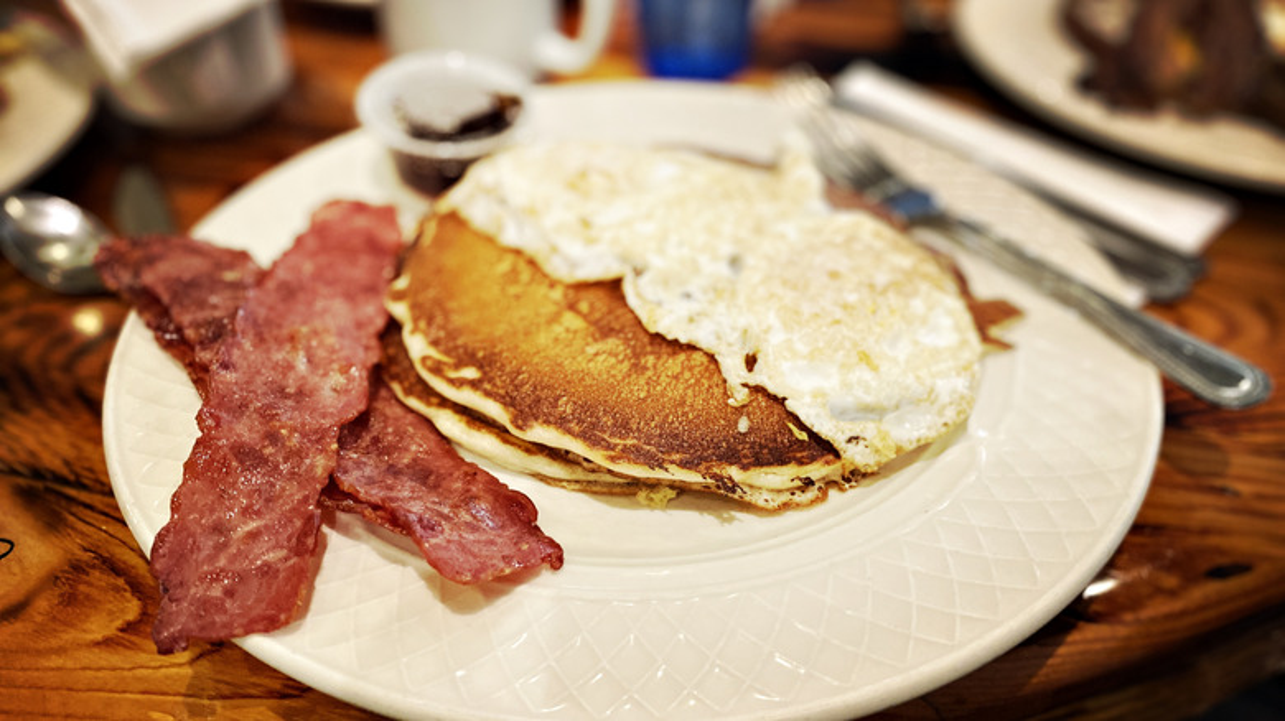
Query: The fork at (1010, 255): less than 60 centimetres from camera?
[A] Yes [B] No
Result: A
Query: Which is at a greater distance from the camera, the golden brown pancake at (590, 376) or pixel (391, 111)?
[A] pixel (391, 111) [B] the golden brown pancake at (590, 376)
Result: A
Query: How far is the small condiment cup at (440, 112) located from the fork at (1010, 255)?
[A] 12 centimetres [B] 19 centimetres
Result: B
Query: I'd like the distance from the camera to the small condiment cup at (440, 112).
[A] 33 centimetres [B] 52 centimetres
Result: A
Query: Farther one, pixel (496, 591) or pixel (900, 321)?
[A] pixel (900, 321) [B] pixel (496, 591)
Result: A
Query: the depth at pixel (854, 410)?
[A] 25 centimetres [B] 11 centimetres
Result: A
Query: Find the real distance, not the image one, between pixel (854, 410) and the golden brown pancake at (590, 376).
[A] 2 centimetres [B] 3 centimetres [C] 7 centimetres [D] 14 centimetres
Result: C
